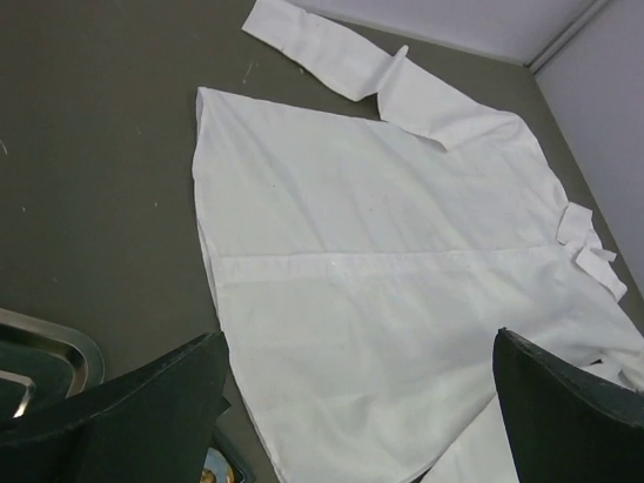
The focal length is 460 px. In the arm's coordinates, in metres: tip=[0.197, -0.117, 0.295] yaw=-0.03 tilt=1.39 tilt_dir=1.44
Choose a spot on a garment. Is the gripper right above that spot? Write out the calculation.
Garment: at (373, 249)
Going straight down, the gripper lands at: (199, 453)
Gap right in the image ~ 0.160 m
Gap up in the image ~ 0.238 m
Image right, in the arm's axes = (cos(yaw), sin(yaw)) = (cos(-0.03), sin(-0.03)) = (1.000, -0.030)
Image up, in the arm's axes = (-sin(yaw), cos(yaw)) = (0.030, 1.000)
Move = gap right * image right + gap up * image up = 0.160 * (1.000, -0.030) + 0.238 * (0.030, 1.000) = (0.167, 0.233) m
Target = tip + move = (0.197, -0.117) + (0.167, 0.233) = (0.364, 0.116) m
Length of the move = sqrt(0.167**2 + 0.233**2) = 0.287 m
Lined up (within 0.02 m)? 0.287 >= 0.02, so no
